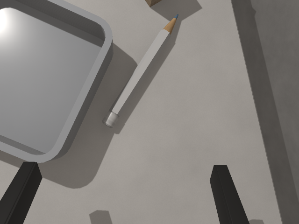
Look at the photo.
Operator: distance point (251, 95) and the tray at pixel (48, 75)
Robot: 17.1 cm.
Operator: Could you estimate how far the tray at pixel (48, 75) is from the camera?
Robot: 19.8 cm.
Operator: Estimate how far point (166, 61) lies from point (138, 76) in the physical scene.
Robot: 3.1 cm.
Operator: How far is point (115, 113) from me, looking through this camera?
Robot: 19.4 cm.
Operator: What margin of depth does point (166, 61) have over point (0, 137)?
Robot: 3.7 cm.
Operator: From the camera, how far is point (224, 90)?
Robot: 21.7 cm.
